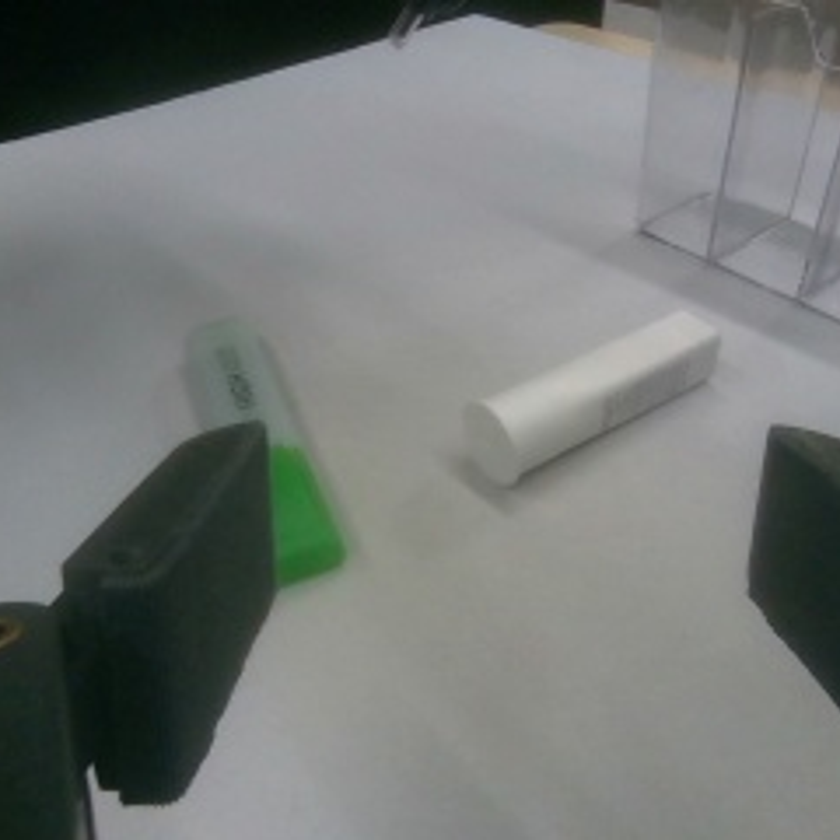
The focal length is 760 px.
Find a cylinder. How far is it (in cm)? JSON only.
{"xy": [596, 390], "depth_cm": 22.8}
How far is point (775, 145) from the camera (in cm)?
26.8
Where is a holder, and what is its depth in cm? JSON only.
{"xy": [838, 166], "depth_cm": 25.3}
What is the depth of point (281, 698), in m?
0.182
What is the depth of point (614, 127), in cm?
43.3
